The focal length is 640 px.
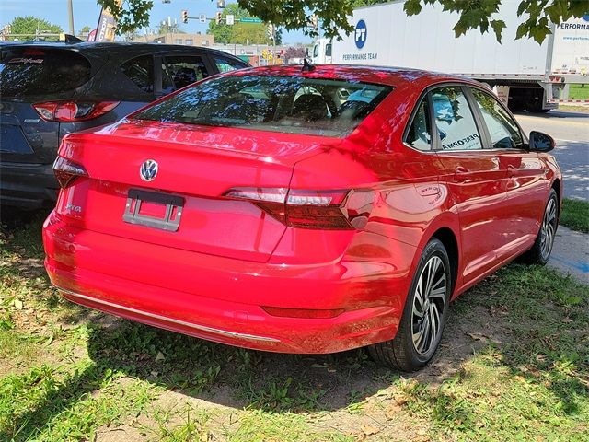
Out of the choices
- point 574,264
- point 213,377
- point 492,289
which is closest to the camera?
point 213,377

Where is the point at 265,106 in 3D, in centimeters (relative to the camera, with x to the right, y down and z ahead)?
(-17, -66, 367)

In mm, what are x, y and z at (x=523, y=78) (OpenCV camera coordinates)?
(8198, -5097, 22875)

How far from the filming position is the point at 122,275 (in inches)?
118

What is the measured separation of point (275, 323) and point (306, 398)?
2.08ft

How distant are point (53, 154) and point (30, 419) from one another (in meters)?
2.54

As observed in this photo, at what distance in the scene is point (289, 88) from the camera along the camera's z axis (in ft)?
12.5

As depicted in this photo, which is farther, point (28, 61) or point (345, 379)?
point (28, 61)

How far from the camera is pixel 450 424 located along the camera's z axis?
3018mm

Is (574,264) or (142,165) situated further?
(574,264)

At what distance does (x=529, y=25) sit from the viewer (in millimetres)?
4105

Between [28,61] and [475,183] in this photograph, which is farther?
[28,61]

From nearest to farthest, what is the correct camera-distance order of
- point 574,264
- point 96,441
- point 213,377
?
point 96,441 < point 213,377 < point 574,264

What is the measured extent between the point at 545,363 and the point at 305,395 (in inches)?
58.7

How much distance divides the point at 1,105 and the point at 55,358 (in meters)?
2.43

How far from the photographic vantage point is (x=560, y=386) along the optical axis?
3443 millimetres

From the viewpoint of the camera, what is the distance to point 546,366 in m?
3.68

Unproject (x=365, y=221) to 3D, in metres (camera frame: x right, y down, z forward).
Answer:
(0.32, 0.00, 2.83)

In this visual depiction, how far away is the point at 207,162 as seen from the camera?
111 inches

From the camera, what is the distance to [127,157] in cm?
299

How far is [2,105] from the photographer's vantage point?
500 centimetres

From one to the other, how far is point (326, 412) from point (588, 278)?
3.30 m

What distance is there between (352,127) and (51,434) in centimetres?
203
